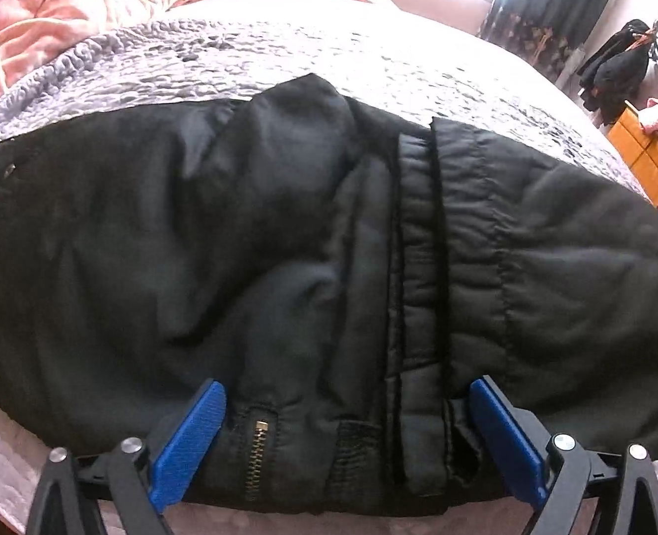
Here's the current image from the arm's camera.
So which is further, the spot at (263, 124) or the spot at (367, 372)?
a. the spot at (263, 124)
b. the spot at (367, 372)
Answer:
a.
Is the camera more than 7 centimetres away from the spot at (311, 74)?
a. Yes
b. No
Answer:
a.
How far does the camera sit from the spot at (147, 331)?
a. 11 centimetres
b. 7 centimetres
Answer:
a.
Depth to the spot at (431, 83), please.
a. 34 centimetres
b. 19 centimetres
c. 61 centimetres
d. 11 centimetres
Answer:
a.
